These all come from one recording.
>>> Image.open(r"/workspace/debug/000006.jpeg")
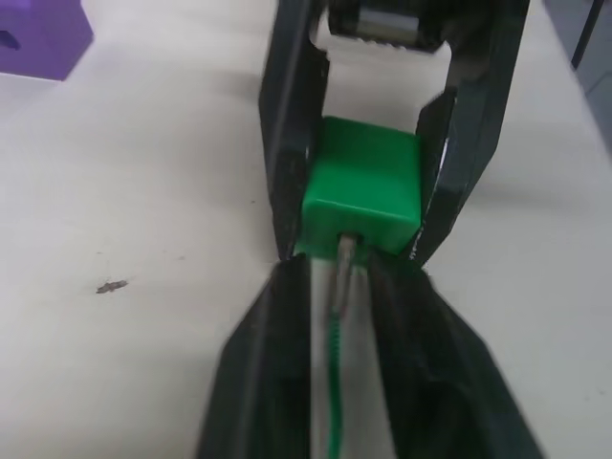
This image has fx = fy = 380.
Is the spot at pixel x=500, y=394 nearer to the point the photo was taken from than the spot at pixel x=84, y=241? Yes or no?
yes

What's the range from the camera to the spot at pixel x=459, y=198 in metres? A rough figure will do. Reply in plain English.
Depth: 0.09 m.

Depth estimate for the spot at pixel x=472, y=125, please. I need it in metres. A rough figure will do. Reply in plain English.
About 0.09 m from the camera.

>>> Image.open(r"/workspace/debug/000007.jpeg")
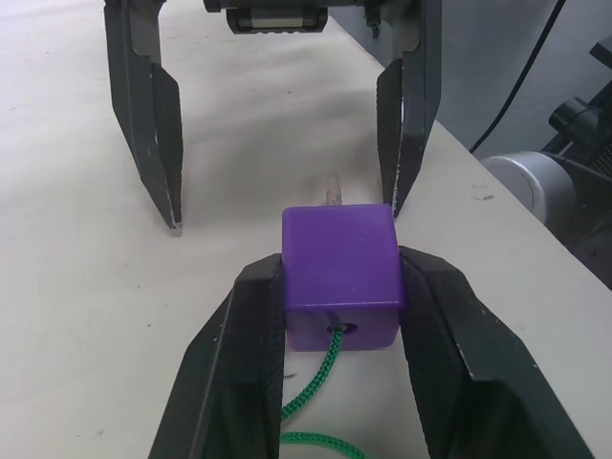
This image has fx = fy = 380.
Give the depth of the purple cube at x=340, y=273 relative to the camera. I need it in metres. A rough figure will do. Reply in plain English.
Roughly 0.09 m.

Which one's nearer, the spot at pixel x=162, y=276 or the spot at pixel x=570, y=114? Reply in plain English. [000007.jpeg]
The spot at pixel x=162, y=276 is in front.

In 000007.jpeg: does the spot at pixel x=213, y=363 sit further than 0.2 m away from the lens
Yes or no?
no

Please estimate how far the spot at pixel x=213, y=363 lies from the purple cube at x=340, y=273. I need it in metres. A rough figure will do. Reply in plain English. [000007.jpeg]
Roughly 0.04 m.

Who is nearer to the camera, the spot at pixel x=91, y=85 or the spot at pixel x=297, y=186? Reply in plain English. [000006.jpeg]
I'd say the spot at pixel x=297, y=186.

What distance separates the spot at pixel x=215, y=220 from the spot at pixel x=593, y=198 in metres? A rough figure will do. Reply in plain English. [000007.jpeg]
About 0.30 m, straight-line.

